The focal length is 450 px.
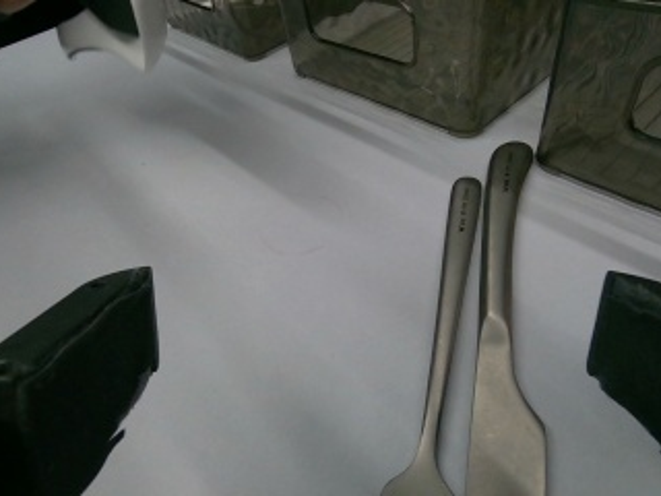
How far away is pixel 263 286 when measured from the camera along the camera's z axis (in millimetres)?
190

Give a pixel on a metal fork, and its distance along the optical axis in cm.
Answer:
[451,300], 16.8 cm

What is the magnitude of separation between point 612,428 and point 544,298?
4.8cm

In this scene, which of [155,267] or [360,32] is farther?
[360,32]

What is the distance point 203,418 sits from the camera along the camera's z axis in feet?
0.508

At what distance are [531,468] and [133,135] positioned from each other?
0.948 ft

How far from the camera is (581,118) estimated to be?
18.1cm

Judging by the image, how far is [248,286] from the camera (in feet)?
0.629

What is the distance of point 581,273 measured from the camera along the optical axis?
0.168 metres

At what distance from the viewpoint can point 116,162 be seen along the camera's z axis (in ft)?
0.913

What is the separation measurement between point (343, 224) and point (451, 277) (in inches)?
2.24

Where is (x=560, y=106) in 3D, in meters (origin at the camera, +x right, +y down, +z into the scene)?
(0.095, -0.058, 0.185)

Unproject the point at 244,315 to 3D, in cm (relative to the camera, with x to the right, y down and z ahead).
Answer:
(-3.5, 2.7, 18.2)

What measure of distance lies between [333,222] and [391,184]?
0.035 metres

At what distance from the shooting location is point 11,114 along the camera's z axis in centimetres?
35.6

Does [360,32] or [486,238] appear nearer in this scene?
[486,238]

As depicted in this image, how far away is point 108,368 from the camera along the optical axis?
2.61 inches

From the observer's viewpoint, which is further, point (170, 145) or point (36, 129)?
point (36, 129)
